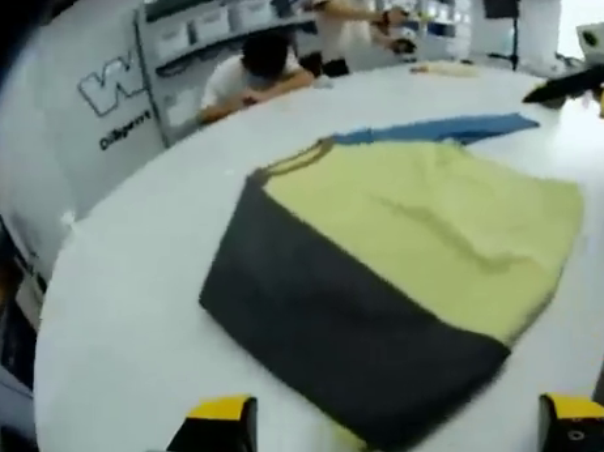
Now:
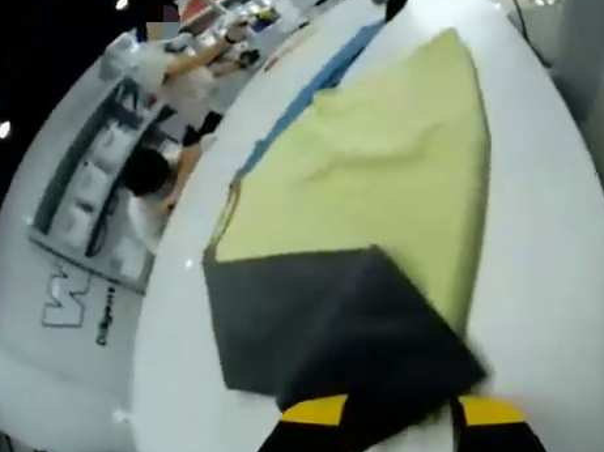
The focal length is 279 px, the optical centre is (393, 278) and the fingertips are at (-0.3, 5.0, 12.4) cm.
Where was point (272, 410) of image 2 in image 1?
[224, 364]
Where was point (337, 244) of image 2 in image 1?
[389, 278]
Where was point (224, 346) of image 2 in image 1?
[220, 268]
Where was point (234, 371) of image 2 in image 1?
[215, 296]
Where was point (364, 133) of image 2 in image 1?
[465, 208]
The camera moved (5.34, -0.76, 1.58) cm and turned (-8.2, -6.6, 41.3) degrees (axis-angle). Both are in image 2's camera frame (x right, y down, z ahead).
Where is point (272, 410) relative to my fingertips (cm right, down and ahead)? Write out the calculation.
In image 1: (224, 364)
Lens distortion: too large to triangulate
Depth ≈ 19.6 cm
Right of the camera ≈ -10.0 cm
Down from the camera ≈ 11.0 cm
Offset = (right, down, depth) - fingertips = (-10.0, 11.0, 19.6) - (-0.3, 5.0, 12.4) = (-9.7, 6.0, 7.2) cm
Would the fingertips close on that exact spot? no
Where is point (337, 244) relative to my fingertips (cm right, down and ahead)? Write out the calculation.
In image 1: (389, 278)
Lens distortion: small
Corrected for the turn = (389, 278) rotated by (8.2, 6.6, -41.3) degrees = (406, 233)
Parallax in x = 406 - 337 = 69 px
Pixels from centre = 406 - 393 = 13 px
Depth = (focal length · move right - pixels from centre · move ahead) / parallax = (279 · 5.34 - 13 · 1.58) / 69 = (1489.86 - 20.54) / 69 = 1469.32 / 69 = 21.3 cm
Right of the camera = (x - centre x) · depth / focal length = (337 - 393) · 21.3 / 279 = -4.3 cm
Down from the camera = (y - centre y) · depth / focal length = (244 - 278) · 21.3 / 279 = -2.6 cm
Offset = (right, down, depth) - fingertips = (-4.3, -2.6, 21.3) - (-0.3, 5.0, 12.4) = (-4.0, -7.6, 8.9) cm
Would the fingertips close on that exact spot? no
